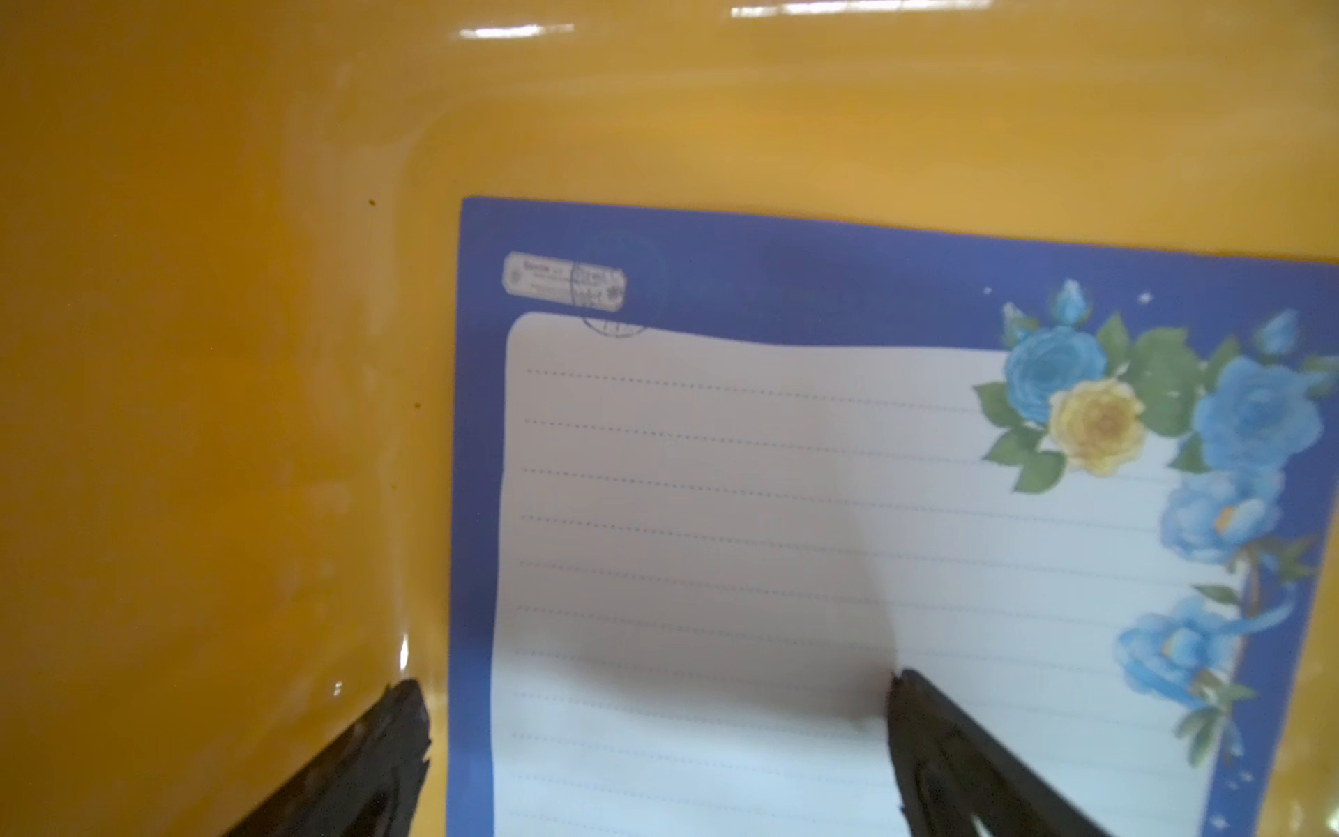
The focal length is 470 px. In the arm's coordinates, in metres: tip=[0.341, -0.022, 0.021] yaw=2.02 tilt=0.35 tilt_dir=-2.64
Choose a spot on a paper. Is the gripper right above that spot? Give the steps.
Paper: at (769, 536)
Where the gripper would land: (658, 684)
Gap right in the picture: about 0.021 m
Gap up in the picture: about 0.031 m
Picture right, in the arm's axes = (cos(yaw), sin(yaw)) = (cos(2.02), sin(2.02)) = (-0.434, 0.901)
Picture up, in the arm's axes = (-sin(yaw), cos(yaw)) = (-0.901, -0.434)
Move = gap right * picture right + gap up * picture up = 0.021 * (-0.434, 0.901) + 0.031 * (-0.901, -0.434) = (-0.037, 0.005) m
Goal = tip + move = (0.341, -0.022) + (-0.037, 0.005) = (0.304, -0.017) m
Distance to move = sqrt((-0.037)^2 + 0.005^2) = 0.037 m
Lined up (within 0.02 m)? 0.037 >= 0.02, so no
